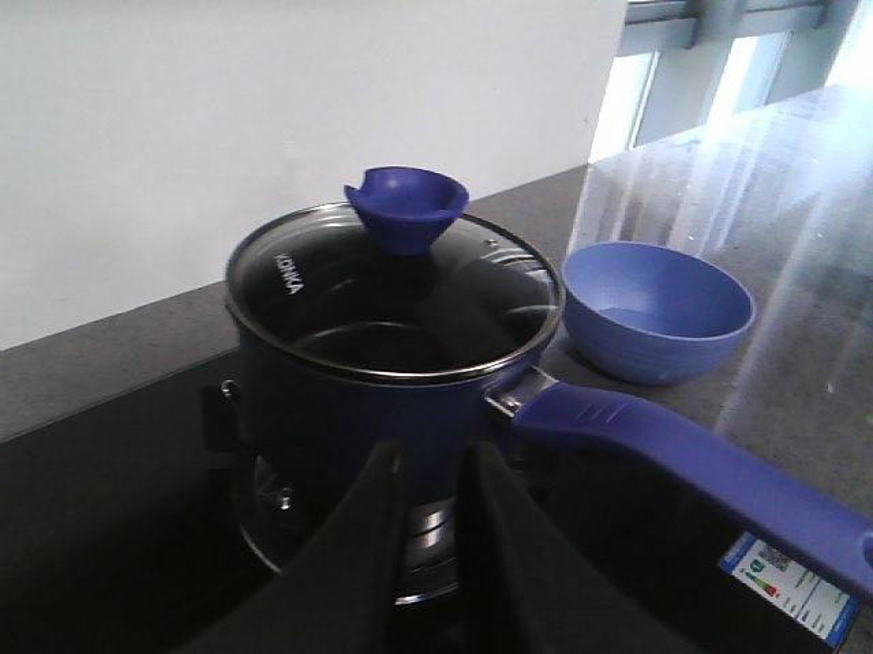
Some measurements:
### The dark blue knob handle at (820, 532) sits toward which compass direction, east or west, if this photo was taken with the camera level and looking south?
West.

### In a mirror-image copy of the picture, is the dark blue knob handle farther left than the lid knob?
Yes.

